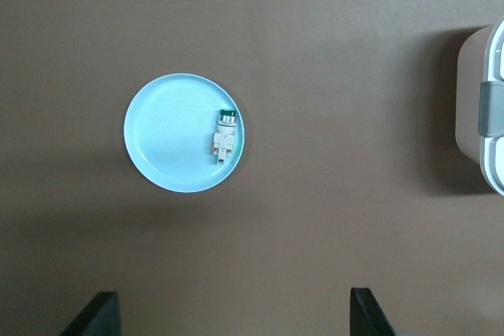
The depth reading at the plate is 612 mm.
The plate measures 188 mm across.
